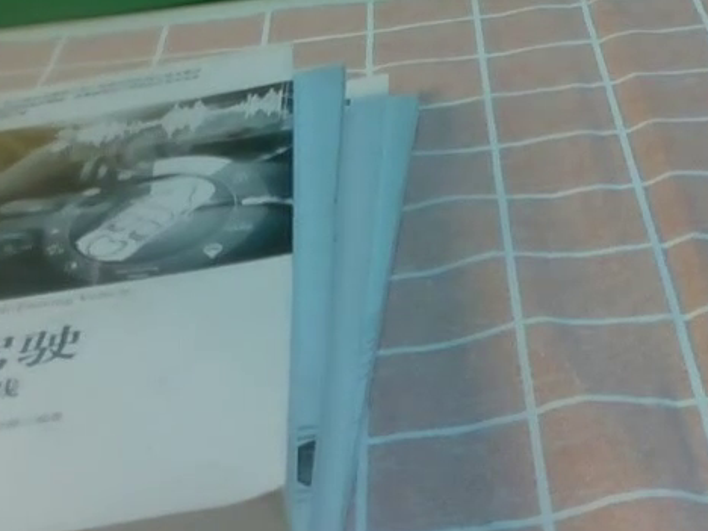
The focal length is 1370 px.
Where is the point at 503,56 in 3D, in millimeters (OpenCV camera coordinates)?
(57, -80, 522)

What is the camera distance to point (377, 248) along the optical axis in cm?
41.4

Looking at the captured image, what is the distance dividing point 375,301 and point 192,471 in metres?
0.12

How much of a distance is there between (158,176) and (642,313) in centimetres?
14.3

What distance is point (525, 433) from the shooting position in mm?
339

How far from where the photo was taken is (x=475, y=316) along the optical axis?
0.39 metres

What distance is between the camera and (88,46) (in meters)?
0.60

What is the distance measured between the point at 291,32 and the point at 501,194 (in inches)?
6.79

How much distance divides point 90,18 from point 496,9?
0.19 meters

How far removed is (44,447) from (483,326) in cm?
12.9

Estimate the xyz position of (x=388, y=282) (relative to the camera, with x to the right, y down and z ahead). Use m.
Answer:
(0.010, 0.005, 0.409)

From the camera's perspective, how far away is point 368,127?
1.530ft

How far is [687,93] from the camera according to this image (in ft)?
1.54

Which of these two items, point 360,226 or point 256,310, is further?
point 360,226

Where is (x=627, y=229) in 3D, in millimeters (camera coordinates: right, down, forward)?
(82, -11, 408)

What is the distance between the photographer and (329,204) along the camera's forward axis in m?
0.39

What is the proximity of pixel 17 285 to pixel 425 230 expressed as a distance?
5.01 inches

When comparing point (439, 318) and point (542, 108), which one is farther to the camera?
point (542, 108)

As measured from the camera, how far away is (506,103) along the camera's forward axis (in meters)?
0.49

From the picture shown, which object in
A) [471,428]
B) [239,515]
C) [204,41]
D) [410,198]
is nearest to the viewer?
[239,515]

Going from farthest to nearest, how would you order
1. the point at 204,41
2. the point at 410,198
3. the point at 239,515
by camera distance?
the point at 204,41 > the point at 410,198 > the point at 239,515

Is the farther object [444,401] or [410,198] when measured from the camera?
[410,198]

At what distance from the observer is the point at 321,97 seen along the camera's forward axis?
0.44m
